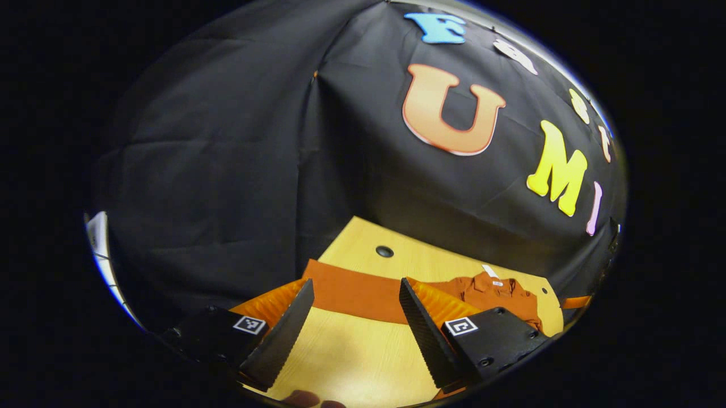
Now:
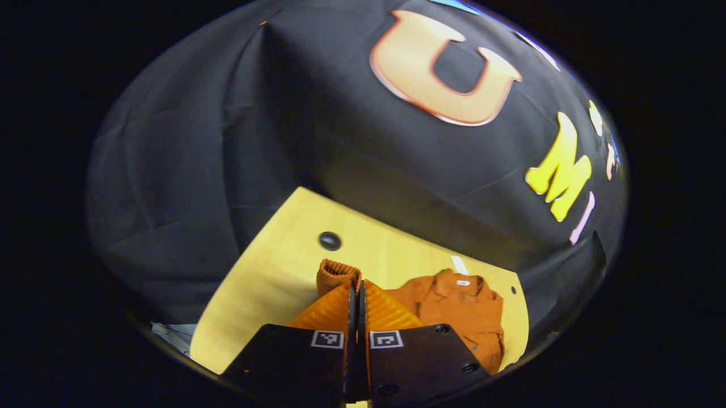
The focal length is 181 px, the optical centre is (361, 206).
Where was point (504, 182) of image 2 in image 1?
[509, 192]
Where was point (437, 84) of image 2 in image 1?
[446, 127]
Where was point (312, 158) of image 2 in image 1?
[366, 192]
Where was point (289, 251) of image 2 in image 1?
[357, 258]
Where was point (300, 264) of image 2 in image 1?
[368, 267]
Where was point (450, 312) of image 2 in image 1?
[490, 303]
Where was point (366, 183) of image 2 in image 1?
[408, 208]
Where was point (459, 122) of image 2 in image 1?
[466, 153]
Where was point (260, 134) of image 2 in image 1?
[323, 174]
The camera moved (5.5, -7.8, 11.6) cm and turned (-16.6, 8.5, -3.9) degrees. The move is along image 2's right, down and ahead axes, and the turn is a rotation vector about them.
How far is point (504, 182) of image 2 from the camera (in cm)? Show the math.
Match in image 1: (509, 192)
Lens distortion: too large to triangulate
Depth ≈ 29.8 cm
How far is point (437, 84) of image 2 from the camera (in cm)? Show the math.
Match in image 1: (446, 127)
Lens distortion: too large to triangulate
Depth ≈ 22.2 cm
